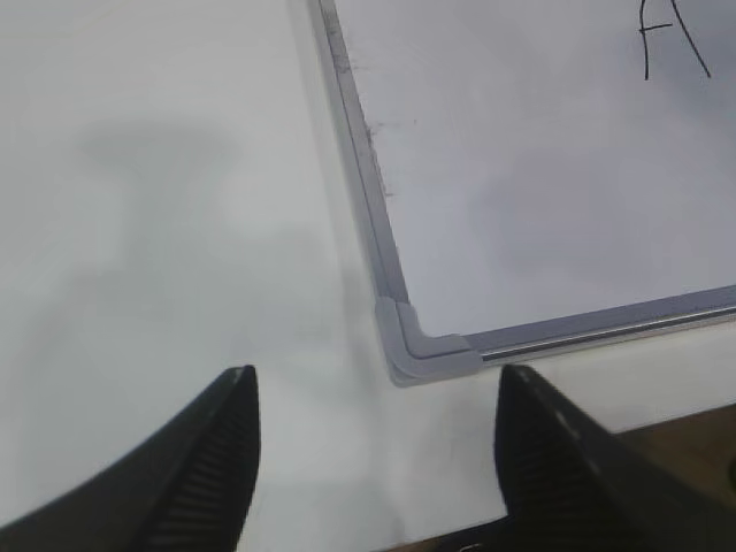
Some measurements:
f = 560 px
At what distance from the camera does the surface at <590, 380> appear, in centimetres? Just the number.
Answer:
30.7
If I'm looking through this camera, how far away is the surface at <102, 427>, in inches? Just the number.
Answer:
11.3
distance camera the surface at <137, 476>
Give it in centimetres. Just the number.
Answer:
7.7
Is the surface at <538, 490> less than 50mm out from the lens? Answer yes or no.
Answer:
No.
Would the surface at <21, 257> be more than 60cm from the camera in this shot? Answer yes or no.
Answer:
No.
